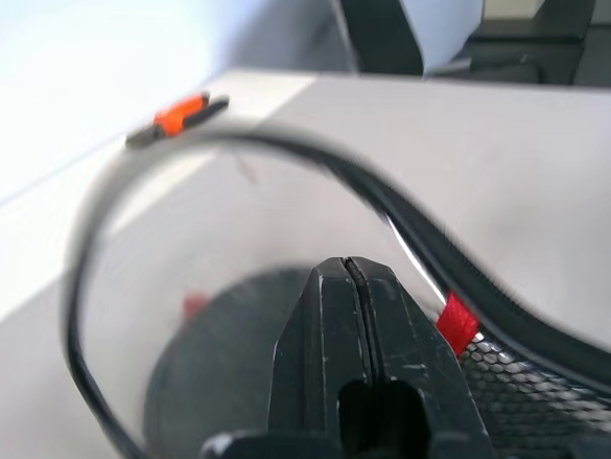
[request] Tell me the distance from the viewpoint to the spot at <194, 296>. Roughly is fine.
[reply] 29 centimetres
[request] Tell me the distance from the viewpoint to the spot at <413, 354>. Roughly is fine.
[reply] 6 centimetres
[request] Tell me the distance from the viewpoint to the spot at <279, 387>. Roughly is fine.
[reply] 6 centimetres
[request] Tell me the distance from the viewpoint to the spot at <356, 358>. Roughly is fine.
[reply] 6 centimetres
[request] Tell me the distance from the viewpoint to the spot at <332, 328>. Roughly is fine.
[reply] 7 centimetres
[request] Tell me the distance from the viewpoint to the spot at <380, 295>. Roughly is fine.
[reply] 7 centimetres
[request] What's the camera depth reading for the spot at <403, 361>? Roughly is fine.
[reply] 6 centimetres
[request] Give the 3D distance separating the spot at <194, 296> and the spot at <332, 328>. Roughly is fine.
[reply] 24 centimetres
